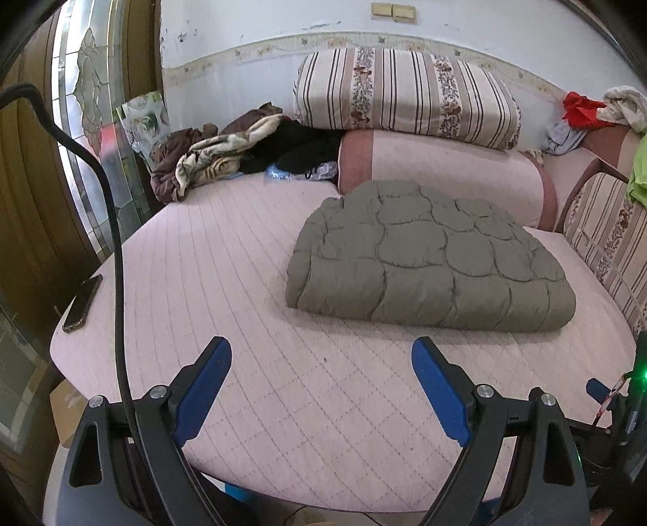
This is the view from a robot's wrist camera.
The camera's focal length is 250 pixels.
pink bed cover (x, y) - (227, 251)
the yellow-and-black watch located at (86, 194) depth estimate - not found
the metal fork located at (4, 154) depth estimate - not in this picture
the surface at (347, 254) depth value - 32 cm
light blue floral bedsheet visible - no
